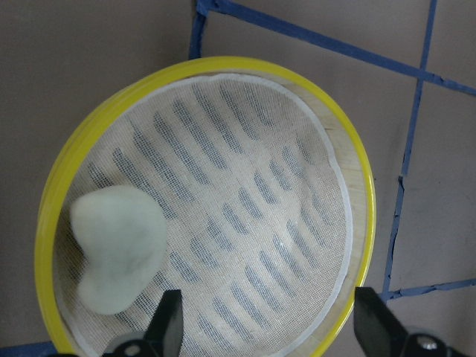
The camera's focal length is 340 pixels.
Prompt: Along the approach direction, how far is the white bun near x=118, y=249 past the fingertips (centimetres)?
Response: 3.5 centimetres forward.

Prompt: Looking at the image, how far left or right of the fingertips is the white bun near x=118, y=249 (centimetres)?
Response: It's 8.1 centimetres to the left.

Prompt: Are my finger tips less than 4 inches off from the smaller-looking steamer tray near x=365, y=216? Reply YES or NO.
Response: NO

